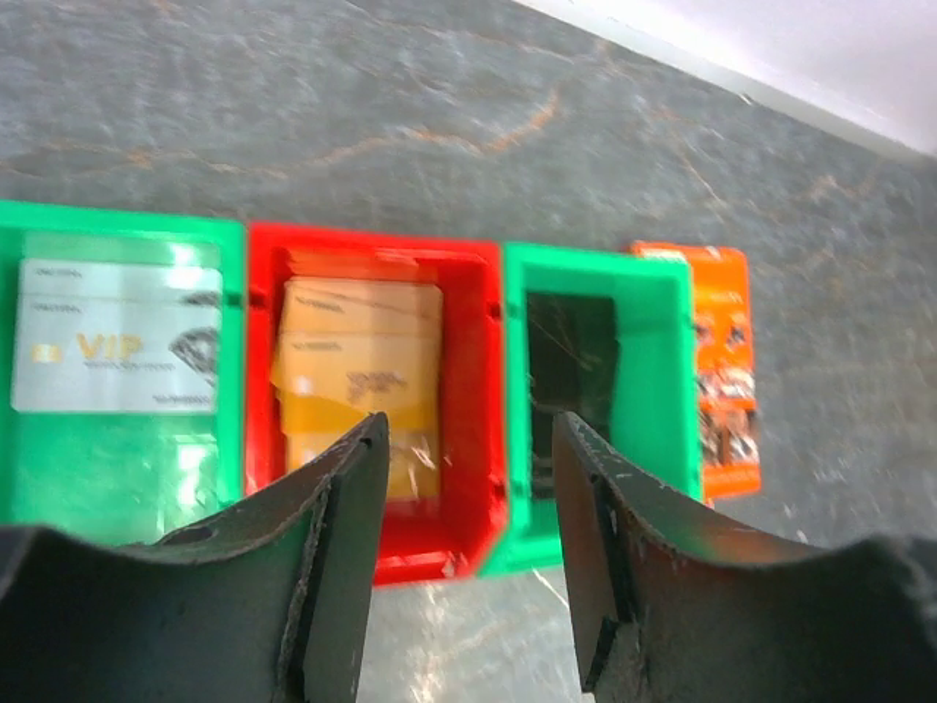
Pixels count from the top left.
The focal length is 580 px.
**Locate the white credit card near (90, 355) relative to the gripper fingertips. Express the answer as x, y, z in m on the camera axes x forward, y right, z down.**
0.124, -0.184, -0.019

